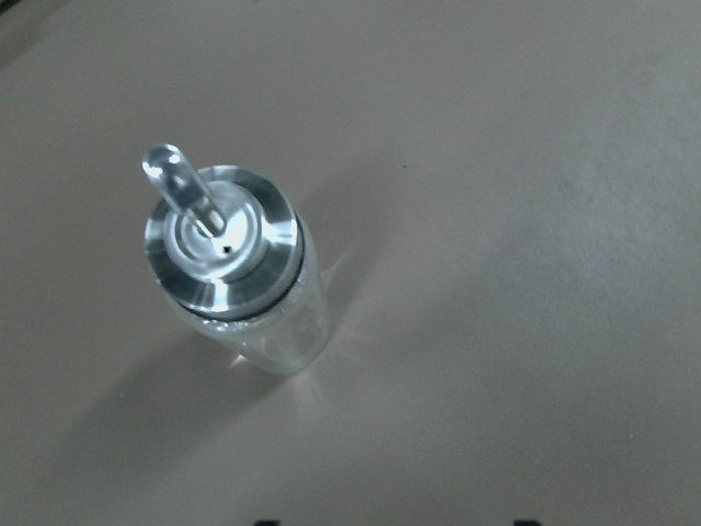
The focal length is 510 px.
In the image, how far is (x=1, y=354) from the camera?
0.328m

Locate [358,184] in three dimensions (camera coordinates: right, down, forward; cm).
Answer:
(0.5, -5.4, 35.4)

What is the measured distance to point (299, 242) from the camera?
17.4 cm

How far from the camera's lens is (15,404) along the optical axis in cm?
31.8

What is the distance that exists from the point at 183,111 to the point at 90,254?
0.406ft

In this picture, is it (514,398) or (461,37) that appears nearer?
(514,398)

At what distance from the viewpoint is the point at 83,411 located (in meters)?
0.316

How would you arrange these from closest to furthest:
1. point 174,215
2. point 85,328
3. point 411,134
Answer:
point 174,215 < point 85,328 < point 411,134

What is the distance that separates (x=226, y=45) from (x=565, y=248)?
293mm

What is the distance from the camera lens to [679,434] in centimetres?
29.8

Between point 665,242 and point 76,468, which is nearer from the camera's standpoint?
point 76,468

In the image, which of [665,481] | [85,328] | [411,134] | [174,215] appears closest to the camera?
[174,215]

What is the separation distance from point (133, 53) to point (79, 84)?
4.7 centimetres

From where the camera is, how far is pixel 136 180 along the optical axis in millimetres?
362

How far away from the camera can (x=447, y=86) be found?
14.75 inches

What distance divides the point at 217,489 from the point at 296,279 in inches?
7.29

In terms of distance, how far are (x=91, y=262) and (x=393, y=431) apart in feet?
0.755

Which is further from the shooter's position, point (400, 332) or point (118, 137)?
point (118, 137)

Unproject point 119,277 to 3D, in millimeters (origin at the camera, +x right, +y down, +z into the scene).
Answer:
(-156, 11, 341)

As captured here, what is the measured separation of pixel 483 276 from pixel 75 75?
0.343 metres

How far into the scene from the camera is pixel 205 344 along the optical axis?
32.5 cm

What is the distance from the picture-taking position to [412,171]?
35.5 centimetres

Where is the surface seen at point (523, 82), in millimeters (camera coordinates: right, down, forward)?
(126, -132, 373)
